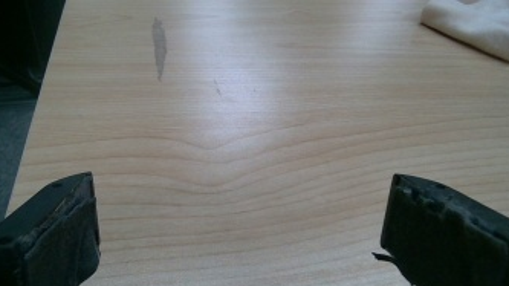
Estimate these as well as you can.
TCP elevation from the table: 1.0in
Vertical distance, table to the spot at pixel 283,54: 0.0in
